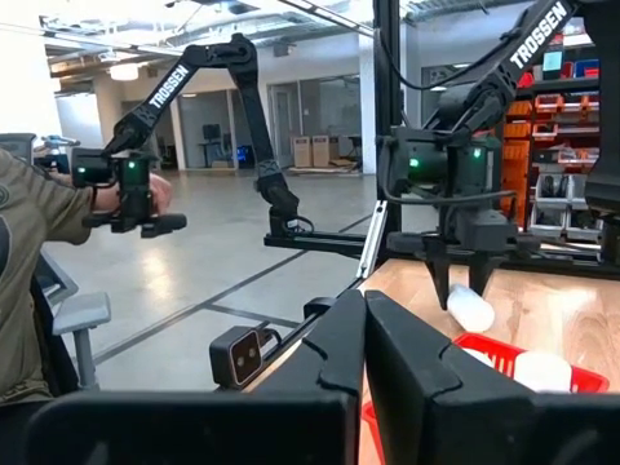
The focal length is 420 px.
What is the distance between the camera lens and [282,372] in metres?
0.063

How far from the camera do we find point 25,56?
4371 mm

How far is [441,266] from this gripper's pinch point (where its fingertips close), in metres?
0.430

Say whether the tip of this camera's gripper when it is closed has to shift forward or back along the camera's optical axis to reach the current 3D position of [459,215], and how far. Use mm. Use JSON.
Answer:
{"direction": "forward", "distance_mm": 375}

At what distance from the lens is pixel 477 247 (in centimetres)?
45.9

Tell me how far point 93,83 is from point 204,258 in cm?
309.4

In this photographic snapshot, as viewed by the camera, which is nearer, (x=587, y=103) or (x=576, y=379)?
(x=576, y=379)

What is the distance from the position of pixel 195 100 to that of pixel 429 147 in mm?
5472

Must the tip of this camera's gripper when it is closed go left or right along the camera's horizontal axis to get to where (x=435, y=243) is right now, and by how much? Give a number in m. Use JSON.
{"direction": "right", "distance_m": 0.140}

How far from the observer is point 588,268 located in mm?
613

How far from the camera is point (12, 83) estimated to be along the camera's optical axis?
4291mm

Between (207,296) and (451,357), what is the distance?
2.863 metres

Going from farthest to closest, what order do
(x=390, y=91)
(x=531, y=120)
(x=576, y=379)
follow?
(x=531, y=120), (x=390, y=91), (x=576, y=379)

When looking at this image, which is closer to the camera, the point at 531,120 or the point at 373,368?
the point at 373,368

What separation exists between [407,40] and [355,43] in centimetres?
60.8

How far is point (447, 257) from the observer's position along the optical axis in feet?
1.661

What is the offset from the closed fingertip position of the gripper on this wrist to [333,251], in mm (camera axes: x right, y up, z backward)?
(35, -18, -718)

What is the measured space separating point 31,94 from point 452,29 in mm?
4665

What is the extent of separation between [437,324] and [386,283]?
0.499 ft

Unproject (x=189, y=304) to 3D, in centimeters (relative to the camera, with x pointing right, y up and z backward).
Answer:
(-78.0, -46.5, -270.8)

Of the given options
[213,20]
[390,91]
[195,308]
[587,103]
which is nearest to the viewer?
[390,91]

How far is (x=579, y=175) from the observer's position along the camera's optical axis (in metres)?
1.958

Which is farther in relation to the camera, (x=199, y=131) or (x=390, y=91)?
(x=199, y=131)

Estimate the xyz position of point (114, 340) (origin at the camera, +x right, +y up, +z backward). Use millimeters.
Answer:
(-1072, -593, -2291)

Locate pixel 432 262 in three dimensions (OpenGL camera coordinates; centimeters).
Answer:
(15.2, -3.8, -51.4)

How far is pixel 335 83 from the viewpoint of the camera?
5180 mm

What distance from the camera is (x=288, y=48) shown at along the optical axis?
5.145m
